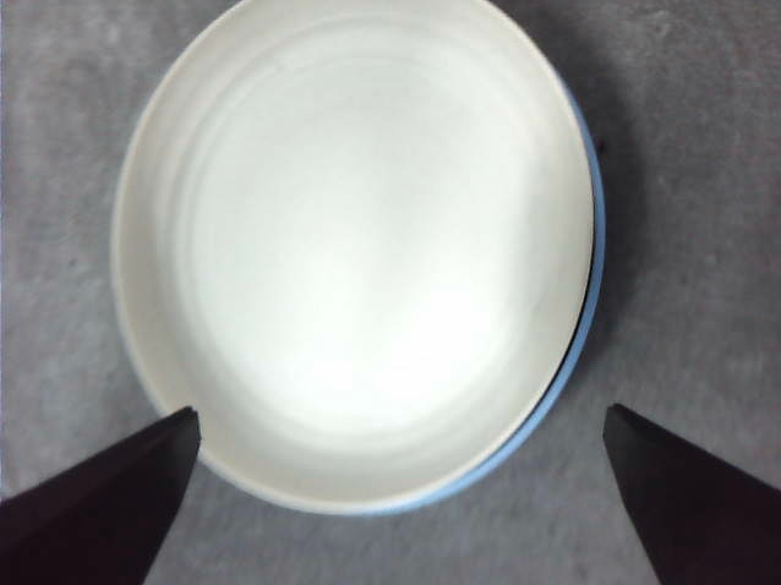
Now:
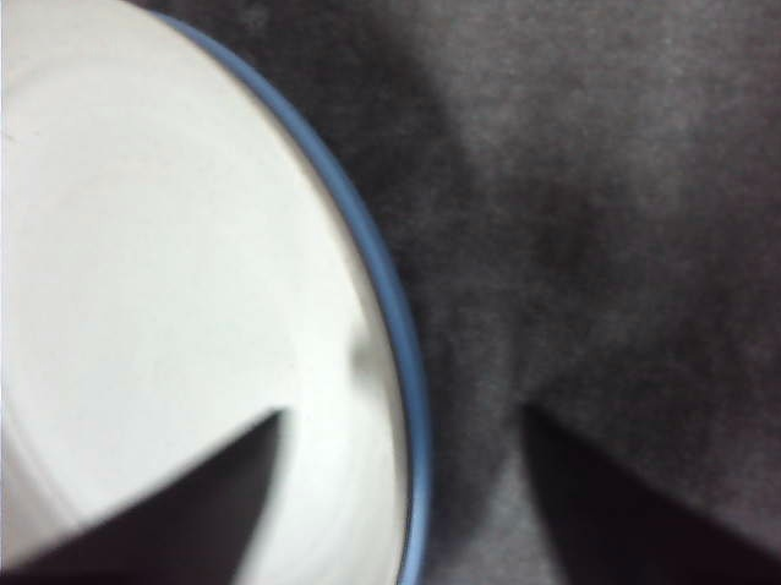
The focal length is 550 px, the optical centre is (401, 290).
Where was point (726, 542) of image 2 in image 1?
on the gripper
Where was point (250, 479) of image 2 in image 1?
on the gripper
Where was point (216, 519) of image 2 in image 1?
on the gripper
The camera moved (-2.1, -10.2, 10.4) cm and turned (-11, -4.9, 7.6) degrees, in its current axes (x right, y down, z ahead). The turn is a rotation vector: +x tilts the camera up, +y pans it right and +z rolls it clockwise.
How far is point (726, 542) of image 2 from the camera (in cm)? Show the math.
Match in image 1: it moves with the camera, so can't triangulate
Depth ≈ 7.1 cm
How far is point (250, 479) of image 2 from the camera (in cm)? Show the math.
Match in image 1: it moves with the camera, so can't triangulate
Depth ≈ 9.7 cm
